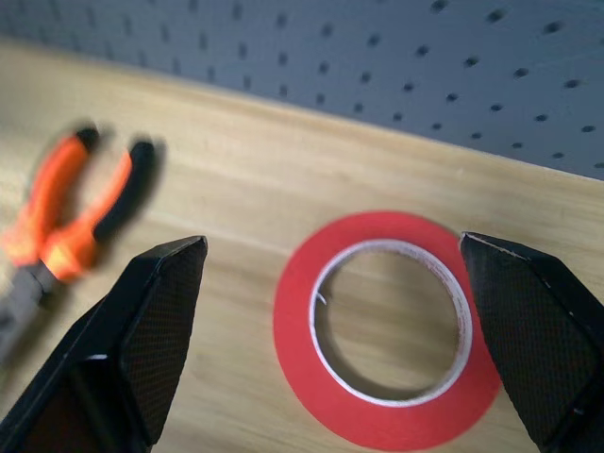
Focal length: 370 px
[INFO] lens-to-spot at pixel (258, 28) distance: 213 millimeters.
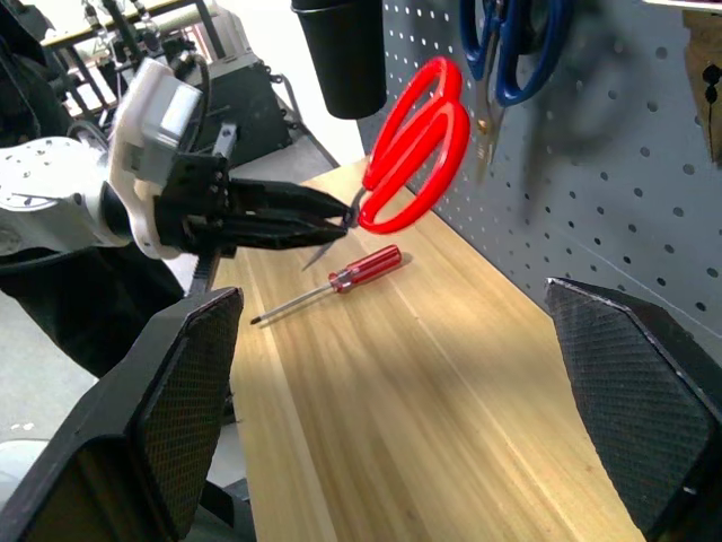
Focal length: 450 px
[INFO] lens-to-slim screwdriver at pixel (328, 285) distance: 487 millimeters.
